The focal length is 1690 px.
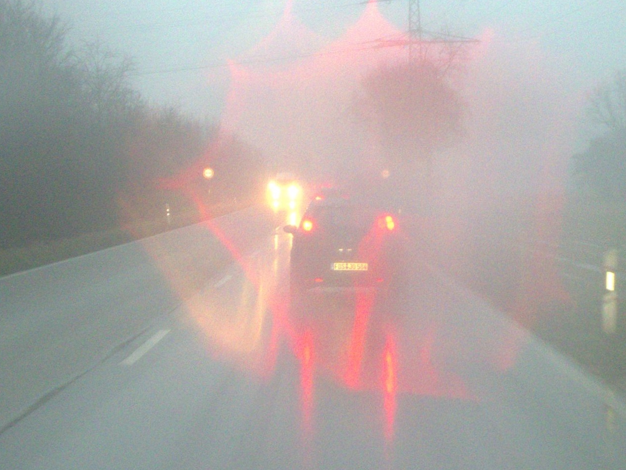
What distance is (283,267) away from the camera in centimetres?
2260

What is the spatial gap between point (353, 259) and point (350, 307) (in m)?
0.64

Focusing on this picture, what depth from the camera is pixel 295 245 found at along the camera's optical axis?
22.7m

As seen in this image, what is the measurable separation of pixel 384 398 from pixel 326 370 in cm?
86

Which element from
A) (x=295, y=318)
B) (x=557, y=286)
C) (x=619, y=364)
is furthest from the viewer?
(x=295, y=318)

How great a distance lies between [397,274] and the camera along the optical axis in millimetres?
22631

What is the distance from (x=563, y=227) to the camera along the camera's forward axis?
17211 mm

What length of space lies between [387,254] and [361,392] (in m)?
1.88

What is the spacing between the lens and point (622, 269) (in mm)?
17230

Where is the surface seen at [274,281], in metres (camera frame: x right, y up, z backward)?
(-0.52, -0.62, -22.62)

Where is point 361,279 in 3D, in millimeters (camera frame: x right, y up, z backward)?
(652, -589, -22612)

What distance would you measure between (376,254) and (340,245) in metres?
0.50

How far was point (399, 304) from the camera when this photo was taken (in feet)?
74.0

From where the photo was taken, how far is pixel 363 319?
891 inches

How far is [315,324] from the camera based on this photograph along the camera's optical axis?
886 inches

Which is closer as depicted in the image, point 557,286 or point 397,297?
point 557,286

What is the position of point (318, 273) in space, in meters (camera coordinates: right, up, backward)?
(0.07, -0.52, -22.70)

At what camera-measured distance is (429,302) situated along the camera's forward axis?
74.3 ft

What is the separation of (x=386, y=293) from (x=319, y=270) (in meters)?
0.96

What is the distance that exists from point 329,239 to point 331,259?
1.01 ft

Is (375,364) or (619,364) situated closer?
(619,364)

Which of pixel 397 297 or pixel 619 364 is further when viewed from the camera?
pixel 397 297

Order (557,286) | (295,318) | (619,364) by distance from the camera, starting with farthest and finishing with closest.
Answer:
(295,318)
(557,286)
(619,364)
